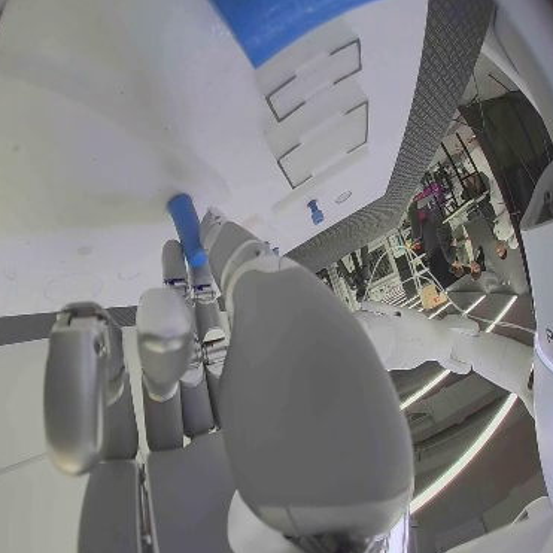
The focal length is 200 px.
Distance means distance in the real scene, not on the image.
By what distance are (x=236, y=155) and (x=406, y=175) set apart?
29.5cm

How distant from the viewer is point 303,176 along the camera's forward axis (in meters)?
0.150

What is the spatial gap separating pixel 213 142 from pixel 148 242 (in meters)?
0.094

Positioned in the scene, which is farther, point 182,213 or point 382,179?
point 382,179

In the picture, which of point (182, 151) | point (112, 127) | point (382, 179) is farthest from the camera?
point (382, 179)

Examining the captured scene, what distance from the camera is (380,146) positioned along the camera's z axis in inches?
7.27

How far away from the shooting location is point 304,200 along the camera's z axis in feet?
0.711

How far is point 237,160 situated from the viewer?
13.1cm

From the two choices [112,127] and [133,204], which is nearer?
[112,127]

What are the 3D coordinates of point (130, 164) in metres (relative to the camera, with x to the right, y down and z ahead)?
(-0.078, -0.053, 0.087)

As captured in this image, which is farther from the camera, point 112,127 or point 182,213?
point 182,213

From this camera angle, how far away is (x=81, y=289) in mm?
147

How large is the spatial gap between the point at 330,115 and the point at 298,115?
0.021 m

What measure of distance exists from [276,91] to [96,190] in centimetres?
10.7

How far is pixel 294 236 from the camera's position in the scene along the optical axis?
30.2 centimetres

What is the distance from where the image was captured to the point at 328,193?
222mm

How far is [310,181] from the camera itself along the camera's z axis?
185mm

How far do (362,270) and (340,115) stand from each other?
2.444ft

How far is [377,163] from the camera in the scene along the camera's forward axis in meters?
0.212

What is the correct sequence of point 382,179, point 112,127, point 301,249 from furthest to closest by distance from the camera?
point 301,249 > point 382,179 > point 112,127

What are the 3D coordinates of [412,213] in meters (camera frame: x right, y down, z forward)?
(1.299, -0.503, 1.682)

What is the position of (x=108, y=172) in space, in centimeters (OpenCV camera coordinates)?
(-8.8, -4.9, 7.9)

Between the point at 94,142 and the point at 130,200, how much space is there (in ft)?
0.146
